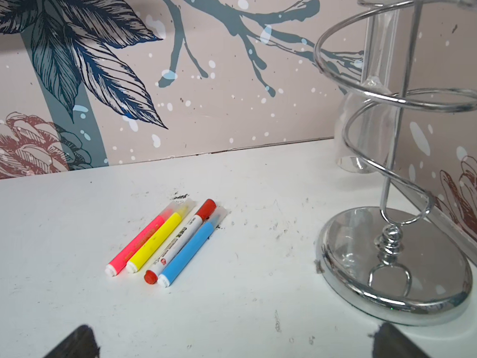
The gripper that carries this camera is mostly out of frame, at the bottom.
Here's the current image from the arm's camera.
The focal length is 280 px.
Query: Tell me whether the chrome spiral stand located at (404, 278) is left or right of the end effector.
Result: Right.
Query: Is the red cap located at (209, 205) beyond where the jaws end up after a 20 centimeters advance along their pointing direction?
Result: Yes.
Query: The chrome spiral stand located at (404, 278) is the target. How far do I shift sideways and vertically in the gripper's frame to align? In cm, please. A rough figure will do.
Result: Right by 16 centimeters, then down by 12 centimeters.
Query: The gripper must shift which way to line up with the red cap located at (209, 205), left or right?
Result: Left.
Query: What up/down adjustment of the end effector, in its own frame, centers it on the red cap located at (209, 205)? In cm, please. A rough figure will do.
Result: Down by 13 centimeters.
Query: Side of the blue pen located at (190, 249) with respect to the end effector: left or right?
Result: Left.
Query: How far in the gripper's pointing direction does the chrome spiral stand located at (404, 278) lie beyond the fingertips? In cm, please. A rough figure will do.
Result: 14 centimeters.
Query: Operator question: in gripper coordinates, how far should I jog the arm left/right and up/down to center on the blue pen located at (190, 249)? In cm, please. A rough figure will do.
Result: Left by 6 centimeters, then down by 14 centimeters.
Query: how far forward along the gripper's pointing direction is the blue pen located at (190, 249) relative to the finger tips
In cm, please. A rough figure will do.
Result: 21 centimeters.
